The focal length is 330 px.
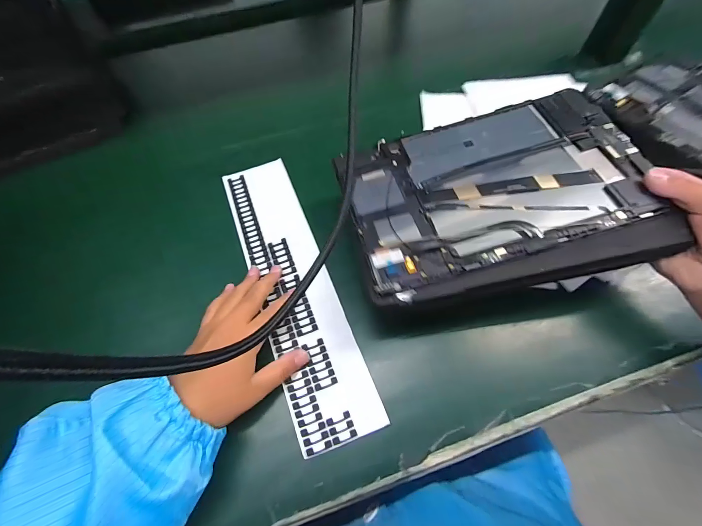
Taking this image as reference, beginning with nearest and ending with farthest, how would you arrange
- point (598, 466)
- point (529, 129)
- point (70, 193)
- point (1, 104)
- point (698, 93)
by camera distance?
point (529, 129) < point (698, 93) < point (1, 104) < point (70, 193) < point (598, 466)

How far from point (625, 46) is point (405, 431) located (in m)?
0.56

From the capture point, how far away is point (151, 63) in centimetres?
68.6

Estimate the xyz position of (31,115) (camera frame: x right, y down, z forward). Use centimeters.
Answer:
(-38.9, -17.9, 40.2)

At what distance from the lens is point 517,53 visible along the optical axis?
65.1 cm

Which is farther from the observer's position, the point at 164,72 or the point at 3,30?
the point at 164,72

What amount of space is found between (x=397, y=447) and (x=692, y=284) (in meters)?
0.25

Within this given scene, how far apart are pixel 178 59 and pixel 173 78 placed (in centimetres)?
4.1

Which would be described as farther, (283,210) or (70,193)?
(70,193)

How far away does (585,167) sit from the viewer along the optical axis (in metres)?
0.27

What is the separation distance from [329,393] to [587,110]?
0.34 m

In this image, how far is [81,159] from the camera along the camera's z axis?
1.460 ft

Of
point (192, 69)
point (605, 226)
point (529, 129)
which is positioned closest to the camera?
point (605, 226)

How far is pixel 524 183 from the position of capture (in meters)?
0.27

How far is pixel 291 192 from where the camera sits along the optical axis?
0.37 m

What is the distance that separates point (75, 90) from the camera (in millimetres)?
400

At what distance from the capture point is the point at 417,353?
277 millimetres

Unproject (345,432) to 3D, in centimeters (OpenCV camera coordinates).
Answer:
(-0.4, 13.1, 25.5)

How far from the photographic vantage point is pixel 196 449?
0.22 metres

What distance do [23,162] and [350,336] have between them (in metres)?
0.47

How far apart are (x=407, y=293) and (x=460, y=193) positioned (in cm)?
10.1

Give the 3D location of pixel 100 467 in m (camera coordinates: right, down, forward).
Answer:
(-0.141, 0.116, 0.187)
